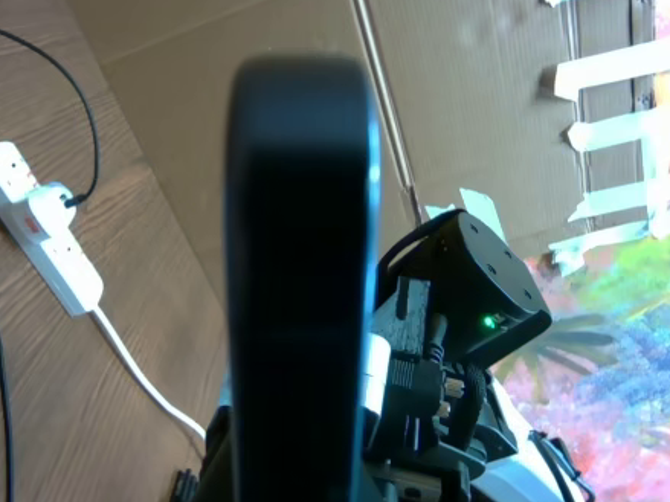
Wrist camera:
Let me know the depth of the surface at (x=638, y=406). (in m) 1.170 m
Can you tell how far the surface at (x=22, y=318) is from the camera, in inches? 19.1 in
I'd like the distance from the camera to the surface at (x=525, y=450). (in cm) 36.0 cm
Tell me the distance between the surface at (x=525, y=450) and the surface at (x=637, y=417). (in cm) 102.3 cm
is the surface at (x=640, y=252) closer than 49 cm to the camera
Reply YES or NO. NO
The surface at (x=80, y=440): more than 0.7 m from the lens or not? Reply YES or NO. NO
